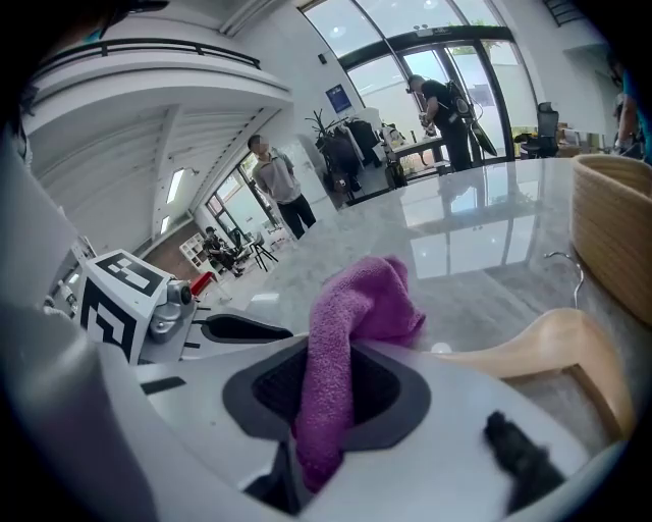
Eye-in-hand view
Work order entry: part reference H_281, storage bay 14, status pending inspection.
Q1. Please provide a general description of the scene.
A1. The photo shows a bright indoor space with large glass doors, viewed through a wide-angle lens above a glossy, marbled grey surface. A purple cloth lies in the foreground near the gripper, with a wooden hanger and a woven container to the right. Several people, clothing on a rack and other furnishings are visible in the background.

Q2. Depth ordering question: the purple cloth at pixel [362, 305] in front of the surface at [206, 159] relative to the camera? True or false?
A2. True.

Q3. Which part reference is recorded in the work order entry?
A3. The part reference recorded in the work order entry is H_281.

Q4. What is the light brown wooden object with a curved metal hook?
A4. It is a clothes hanger.

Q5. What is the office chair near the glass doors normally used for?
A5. An office chair is normally used for sitting at a desk or workstation.

